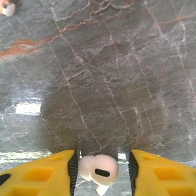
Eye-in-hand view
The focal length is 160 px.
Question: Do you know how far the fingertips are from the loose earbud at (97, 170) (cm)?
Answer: That's about 1.1 cm.

